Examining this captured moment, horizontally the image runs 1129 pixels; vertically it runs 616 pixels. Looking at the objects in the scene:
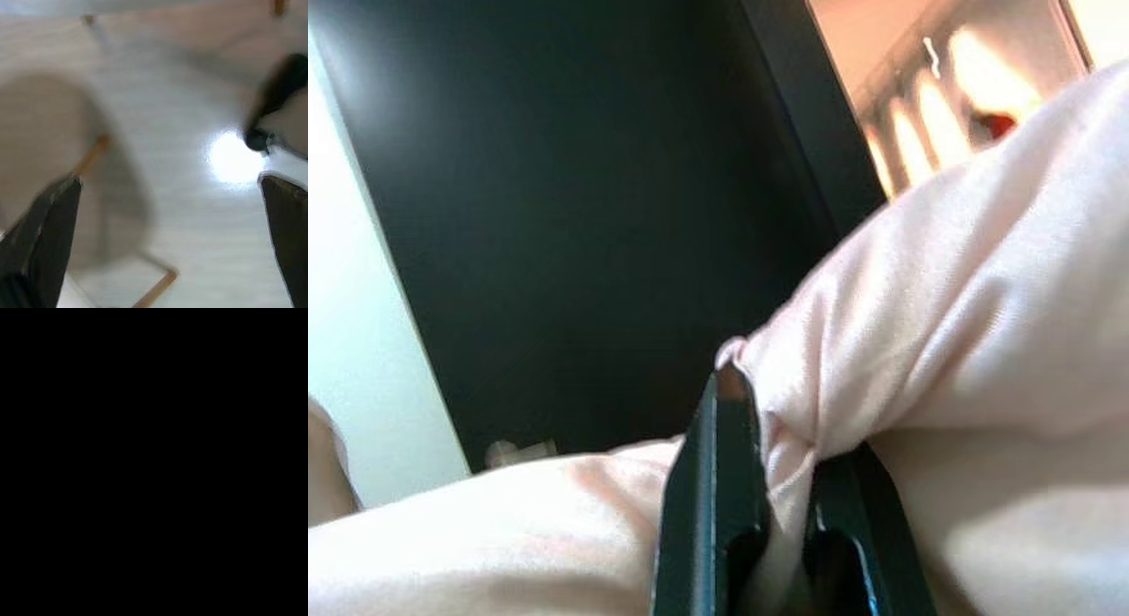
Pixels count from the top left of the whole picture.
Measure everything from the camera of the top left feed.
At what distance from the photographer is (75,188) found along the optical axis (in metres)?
0.10

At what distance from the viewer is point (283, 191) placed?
3.76 inches

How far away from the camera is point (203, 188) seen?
683 mm

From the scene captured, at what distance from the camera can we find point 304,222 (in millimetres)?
81

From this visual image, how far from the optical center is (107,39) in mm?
660

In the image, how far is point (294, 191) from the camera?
9.1 centimetres

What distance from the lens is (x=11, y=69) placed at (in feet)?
2.64

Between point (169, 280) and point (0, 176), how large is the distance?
556mm

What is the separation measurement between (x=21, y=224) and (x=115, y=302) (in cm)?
82.6

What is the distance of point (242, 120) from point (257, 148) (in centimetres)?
6.7

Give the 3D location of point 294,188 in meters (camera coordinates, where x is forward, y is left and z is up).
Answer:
(0.093, -0.044, -0.011)

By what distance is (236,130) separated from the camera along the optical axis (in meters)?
0.64

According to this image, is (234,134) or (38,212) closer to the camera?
(38,212)

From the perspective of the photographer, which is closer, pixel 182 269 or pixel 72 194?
pixel 72 194

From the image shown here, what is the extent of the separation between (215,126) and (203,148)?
56 mm

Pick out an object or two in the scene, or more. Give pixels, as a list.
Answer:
- floor (157, 149)

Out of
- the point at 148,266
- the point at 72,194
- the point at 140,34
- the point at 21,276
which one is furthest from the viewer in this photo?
the point at 148,266

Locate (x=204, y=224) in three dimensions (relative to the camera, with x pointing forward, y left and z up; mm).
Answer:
(706, -118, -166)
